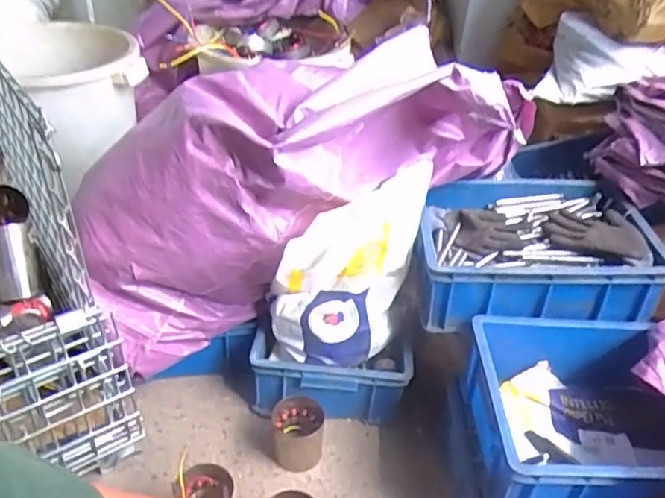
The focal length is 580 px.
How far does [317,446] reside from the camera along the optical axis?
3.320ft

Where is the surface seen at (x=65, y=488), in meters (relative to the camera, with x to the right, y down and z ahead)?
(-0.143, 0.128, 0.313)

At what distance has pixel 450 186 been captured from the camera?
1.16m

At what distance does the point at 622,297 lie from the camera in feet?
3.10

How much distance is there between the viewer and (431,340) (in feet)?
3.41

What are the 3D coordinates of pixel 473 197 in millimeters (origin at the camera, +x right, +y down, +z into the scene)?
(281, -102, 1166)

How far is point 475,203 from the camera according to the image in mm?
1171

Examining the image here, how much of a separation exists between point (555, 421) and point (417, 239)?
0.38 m

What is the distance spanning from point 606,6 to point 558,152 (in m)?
0.33

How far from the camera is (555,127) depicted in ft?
4.56

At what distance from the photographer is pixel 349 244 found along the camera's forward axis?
0.98 metres

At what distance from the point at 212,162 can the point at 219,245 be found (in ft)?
0.43

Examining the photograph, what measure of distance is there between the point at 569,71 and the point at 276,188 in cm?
84.8

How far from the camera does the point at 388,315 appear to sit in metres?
1.08

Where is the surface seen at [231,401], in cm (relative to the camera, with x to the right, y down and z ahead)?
(-20.1, 30.3, 116.2)

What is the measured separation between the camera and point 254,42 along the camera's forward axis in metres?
1.41

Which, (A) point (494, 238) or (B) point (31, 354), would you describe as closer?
(B) point (31, 354)

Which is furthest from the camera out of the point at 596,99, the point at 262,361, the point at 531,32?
the point at 531,32

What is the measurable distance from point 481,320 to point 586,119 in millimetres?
663

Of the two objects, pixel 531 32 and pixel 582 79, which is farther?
pixel 531 32

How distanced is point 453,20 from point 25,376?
1.69 meters

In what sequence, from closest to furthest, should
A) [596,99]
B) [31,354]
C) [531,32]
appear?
[31,354] → [596,99] → [531,32]

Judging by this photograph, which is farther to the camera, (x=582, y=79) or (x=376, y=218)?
(x=582, y=79)
